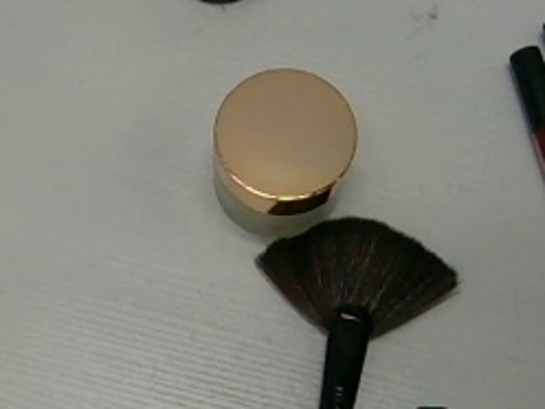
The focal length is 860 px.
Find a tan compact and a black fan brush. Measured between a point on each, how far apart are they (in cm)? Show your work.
Tan compact: at (284, 146), depth ≈ 32.5 cm
Black fan brush: at (337, 377), depth ≈ 34.0 cm
Gap in the image plane ≈ 9.1 cm
Depth gap = 34.0 − 32.5 = 1.5 cm
Total distance = √(gap in the image plane² + depth gap²) = √(9.1² + 1.5²) = 9.2 cm
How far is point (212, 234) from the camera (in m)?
0.37
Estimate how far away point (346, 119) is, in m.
0.33
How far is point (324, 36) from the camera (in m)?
0.39
